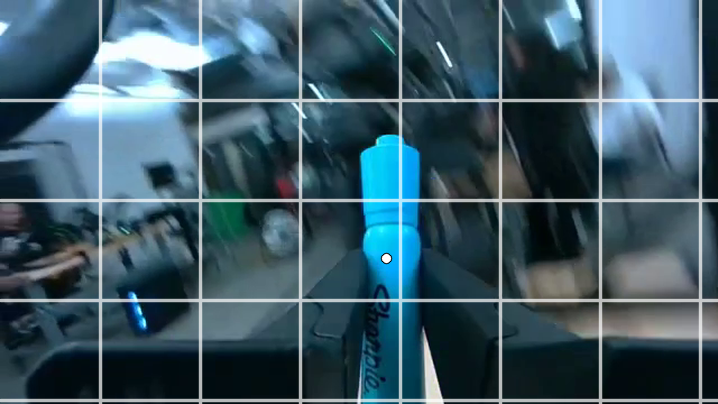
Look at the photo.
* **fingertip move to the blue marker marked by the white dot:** 4mm left, 10mm up and 12mm back
